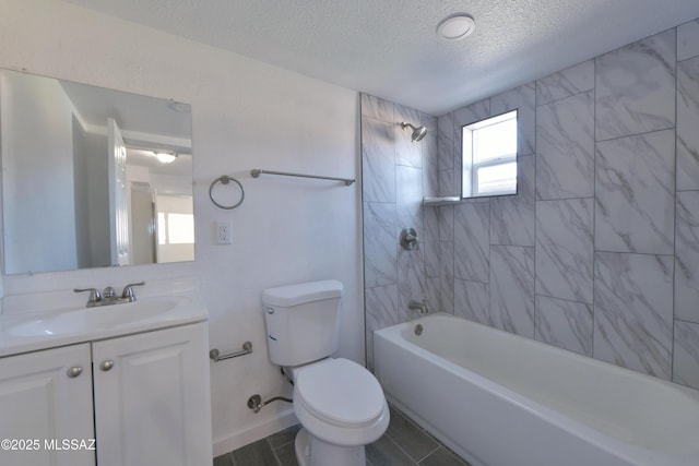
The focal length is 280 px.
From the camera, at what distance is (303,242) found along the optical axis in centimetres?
175

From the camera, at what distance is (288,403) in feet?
5.60

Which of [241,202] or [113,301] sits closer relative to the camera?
[113,301]

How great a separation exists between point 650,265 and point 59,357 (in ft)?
8.23

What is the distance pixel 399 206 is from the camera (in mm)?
2170

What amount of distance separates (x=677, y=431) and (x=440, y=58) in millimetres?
2130

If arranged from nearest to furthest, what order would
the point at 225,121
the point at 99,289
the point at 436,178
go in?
the point at 99,289 < the point at 225,121 < the point at 436,178

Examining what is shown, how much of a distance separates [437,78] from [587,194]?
1136 millimetres

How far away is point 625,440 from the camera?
4.59 ft

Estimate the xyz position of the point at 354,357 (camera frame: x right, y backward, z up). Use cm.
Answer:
(4, -199, -90)

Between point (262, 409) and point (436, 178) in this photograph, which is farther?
point (436, 178)

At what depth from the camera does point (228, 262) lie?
151cm

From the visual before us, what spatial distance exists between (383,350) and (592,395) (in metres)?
1.19

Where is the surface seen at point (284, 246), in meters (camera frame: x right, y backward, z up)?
(-0.40, -1.69, -0.08)

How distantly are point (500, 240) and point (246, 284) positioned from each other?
176 centimetres

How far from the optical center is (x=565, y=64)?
63.9 inches

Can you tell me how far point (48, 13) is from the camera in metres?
1.14

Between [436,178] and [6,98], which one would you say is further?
[436,178]

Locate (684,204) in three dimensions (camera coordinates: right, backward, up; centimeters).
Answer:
(159, -131, 13)

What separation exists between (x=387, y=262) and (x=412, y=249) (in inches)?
10.6

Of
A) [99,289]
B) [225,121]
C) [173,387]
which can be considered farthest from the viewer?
[225,121]

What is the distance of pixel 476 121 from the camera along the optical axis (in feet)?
6.95

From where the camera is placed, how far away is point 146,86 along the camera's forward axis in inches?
51.8
